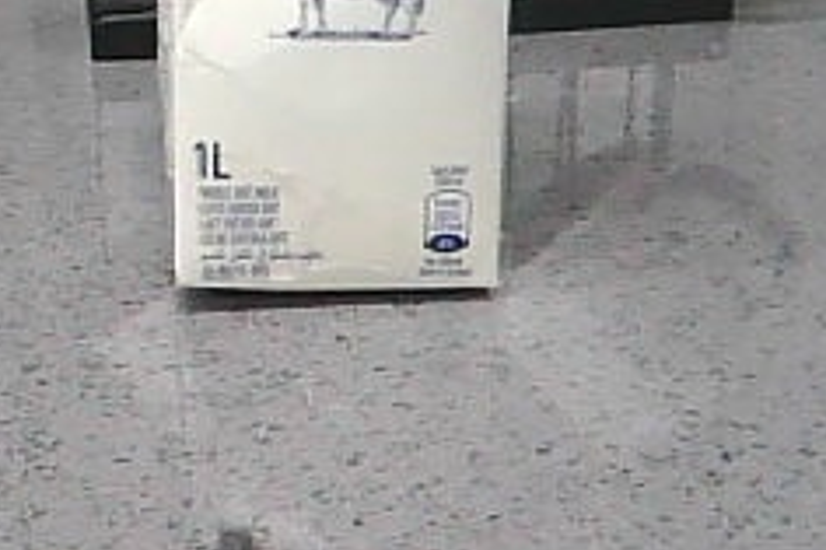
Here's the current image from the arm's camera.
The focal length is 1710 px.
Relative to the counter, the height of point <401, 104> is 4.8 centimeters.
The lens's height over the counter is 15.7 centimeters.
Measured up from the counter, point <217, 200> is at 2.8 centimeters.
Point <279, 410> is 0.0 centimeters above the counter.
